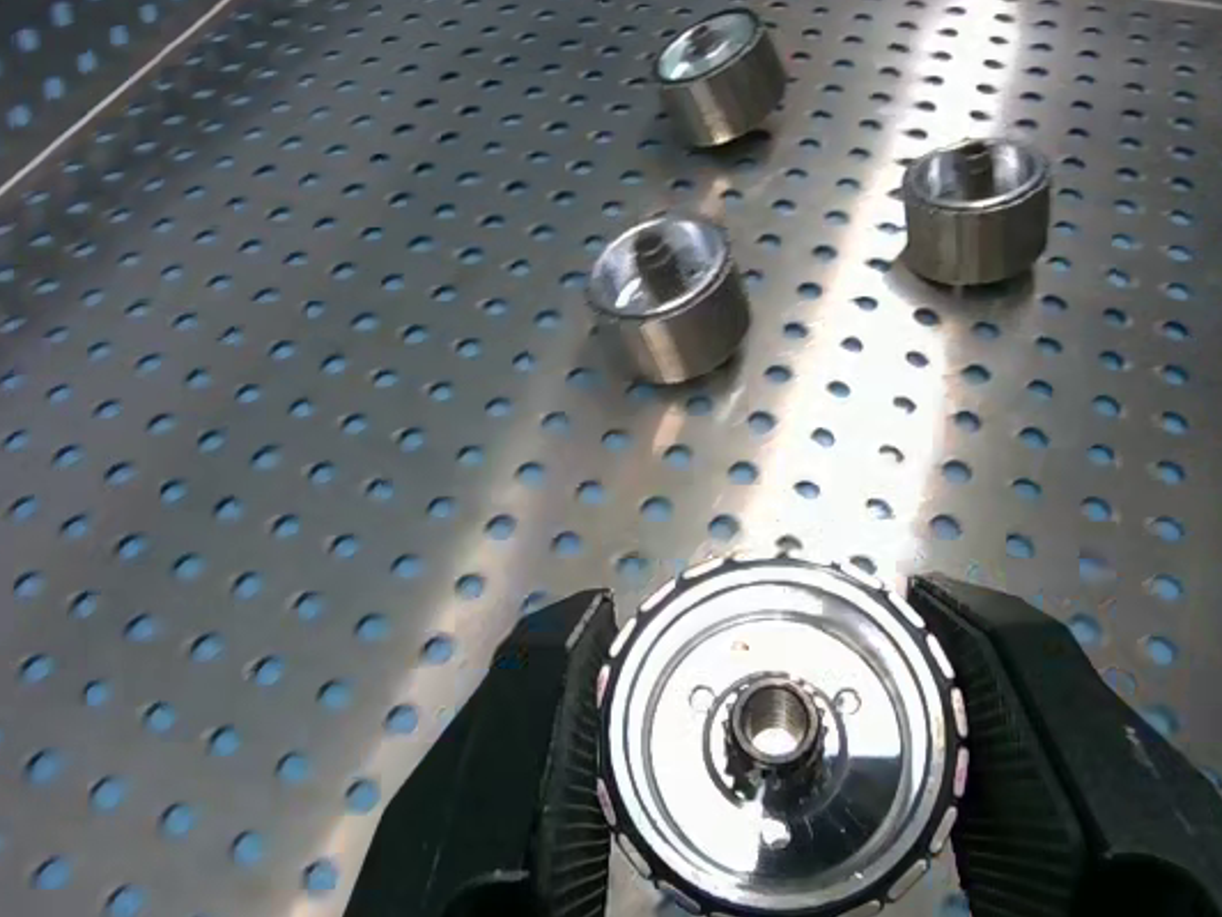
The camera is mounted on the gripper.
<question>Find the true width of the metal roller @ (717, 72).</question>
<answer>39 millimetres</answer>
